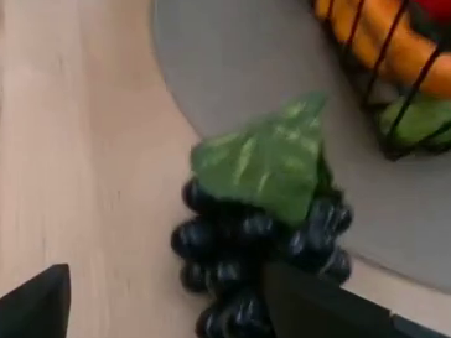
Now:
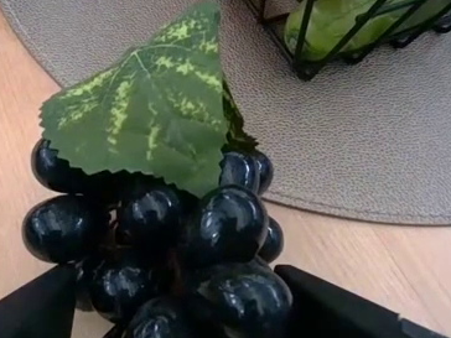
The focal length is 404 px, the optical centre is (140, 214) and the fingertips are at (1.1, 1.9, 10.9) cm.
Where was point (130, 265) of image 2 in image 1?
[236, 261]
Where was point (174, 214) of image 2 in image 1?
[270, 233]
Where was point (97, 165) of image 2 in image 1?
[224, 194]
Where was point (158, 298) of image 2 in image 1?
[253, 291]
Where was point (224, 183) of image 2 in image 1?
[311, 220]
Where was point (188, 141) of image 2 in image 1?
[288, 187]
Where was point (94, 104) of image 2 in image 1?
[227, 154]
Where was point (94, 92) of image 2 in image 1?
[228, 145]
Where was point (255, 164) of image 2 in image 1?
[338, 211]
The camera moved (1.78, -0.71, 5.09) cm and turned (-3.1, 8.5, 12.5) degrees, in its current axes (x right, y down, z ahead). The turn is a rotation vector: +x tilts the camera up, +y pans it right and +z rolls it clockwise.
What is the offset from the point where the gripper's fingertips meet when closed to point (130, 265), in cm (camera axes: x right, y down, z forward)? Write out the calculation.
Match in image 1: (236, 261)
Lens distortion: small
Without the rotation = (236, 261) rotated by (3.1, -8.5, -12.5) degrees = (180, 223)
Shift in x = 180 - 130 = 50 px
Pixels from centre = 180 - 140 = 40 px
Depth = (focal length * move right - pixels from centre * move ahead) / shift = (404 * 1.78 - 40 * 5.09) / 50 = (719.12 - 203.6) / 50 = 515.52 / 50 = 10.3 cm
Right of the camera = (x - centre x) * depth / focal length = (130 - 140) * 10.3 / 404 = -0.3 cm
Down from the camera = (y - centre y) * depth / focal length = (265 - 214) * 10.3 / 404 = 1.3 cm
From the fingertips = (right, down, depth) - fingertips = (-0.3, 1.3, 10.3) - (1.1, 1.9, 10.9) = (-1.4, -0.6, -0.6) cm
Between the fingers? yes
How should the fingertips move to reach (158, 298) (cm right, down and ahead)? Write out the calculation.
Match in image 1: (253, 291)
Lens distortion: small
Without the rotation = (253, 291) rotated by (3.1, -8.5, -12.5) degrees = (201, 248)
Shift in y = 248 - 298 = -50 px
Pixels from centre = 248 - 214 = 34 px
Depth = (focal length * move down - pixels from centre * move ahead) / shift = (404 * (-0.71) - 34 * 5.09) / (-50) = (-286.84 - 173.06) / (-50) = -459.9 / (-50) = 9.2 cm
Right of the camera = (x - centre x) * depth / focal length = (158 - 140) * 9.2 / 404 = 0.4 cm
Down from the camera = (y - centre y) * depth / focal length = (298 - 214) * 9.2 / 404 = 1.9 cm
From the fingertips = (right, down, depth) - fingertips = (0.4, 1.9, 9.2) - (1.1, 1.9, 10.9) = (-0.7, 0.0, -1.7) cm
Between the fingers? yes
